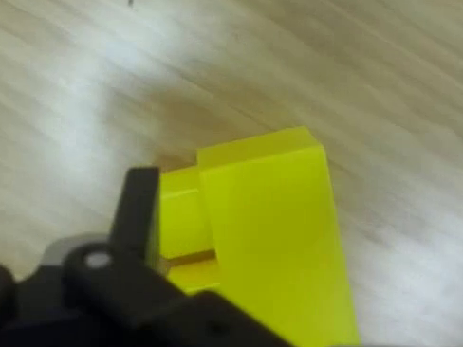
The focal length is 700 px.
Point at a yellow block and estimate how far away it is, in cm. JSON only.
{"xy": [247, 203], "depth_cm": 19.9}
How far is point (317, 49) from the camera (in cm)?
22.8
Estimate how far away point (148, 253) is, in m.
0.126
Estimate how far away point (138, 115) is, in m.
0.230
